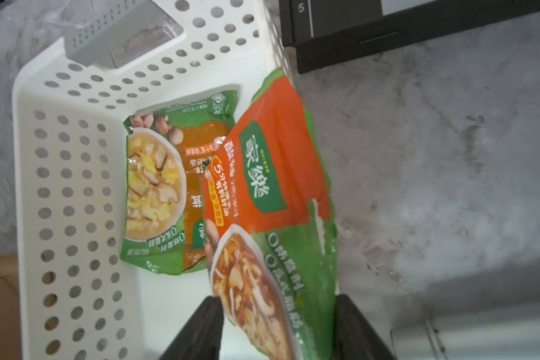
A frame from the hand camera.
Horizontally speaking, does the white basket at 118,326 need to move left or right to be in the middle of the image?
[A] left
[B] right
[B]
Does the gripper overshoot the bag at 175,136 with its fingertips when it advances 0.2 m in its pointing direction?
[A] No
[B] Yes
[B]
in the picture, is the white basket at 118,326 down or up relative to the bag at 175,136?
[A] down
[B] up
[A]
